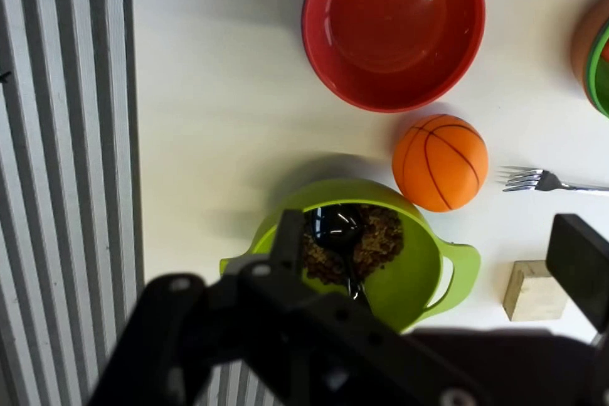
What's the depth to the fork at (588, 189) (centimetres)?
50.5 cm.
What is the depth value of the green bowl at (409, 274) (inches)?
19.1 in.
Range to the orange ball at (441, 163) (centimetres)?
39.1 cm.
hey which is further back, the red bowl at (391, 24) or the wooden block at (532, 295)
The wooden block.
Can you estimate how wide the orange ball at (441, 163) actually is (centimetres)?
8.6 cm.
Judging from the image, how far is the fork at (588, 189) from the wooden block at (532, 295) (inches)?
5.6 in.
